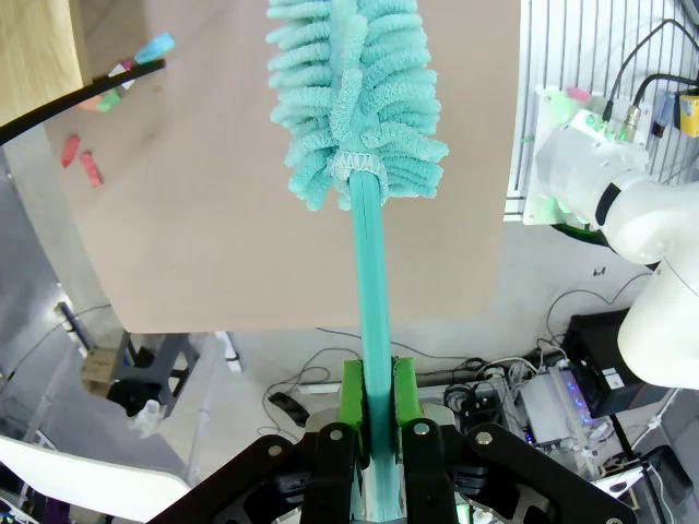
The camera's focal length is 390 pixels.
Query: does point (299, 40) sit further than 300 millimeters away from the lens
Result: No
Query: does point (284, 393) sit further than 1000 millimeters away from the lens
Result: Yes
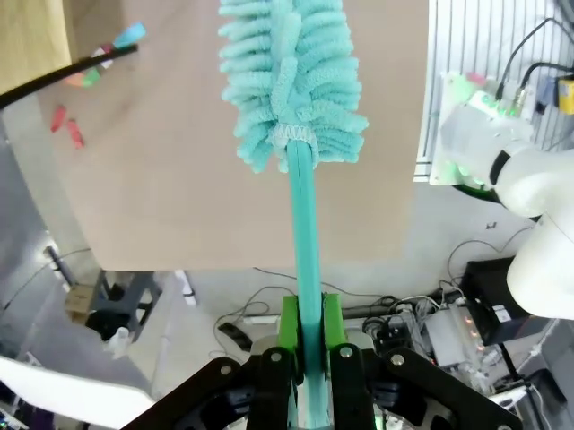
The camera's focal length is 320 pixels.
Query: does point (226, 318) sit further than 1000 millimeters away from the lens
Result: Yes
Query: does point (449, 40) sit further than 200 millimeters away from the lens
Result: Yes
